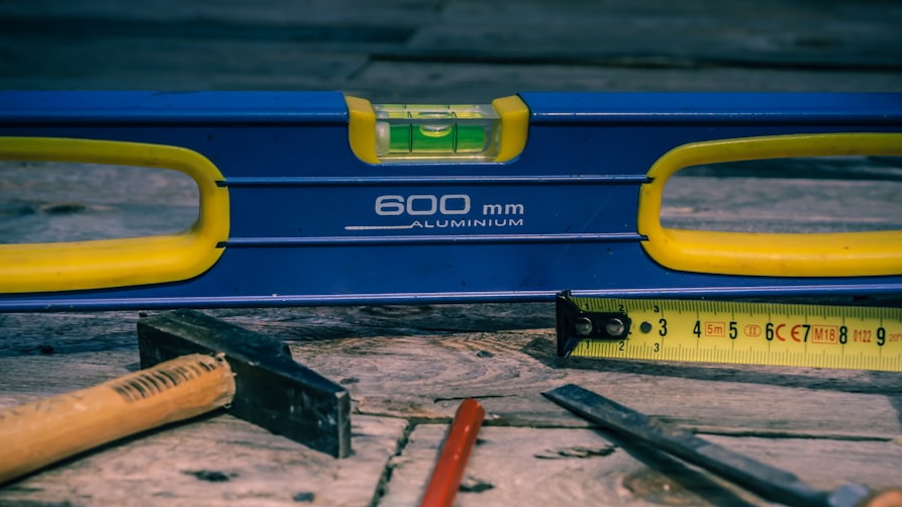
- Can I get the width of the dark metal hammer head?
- 2.1 cm
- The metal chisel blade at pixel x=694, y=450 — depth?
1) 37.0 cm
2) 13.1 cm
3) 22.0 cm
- 1) 37.0 cm
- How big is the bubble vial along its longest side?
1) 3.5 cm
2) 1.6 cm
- 1) 3.5 cm
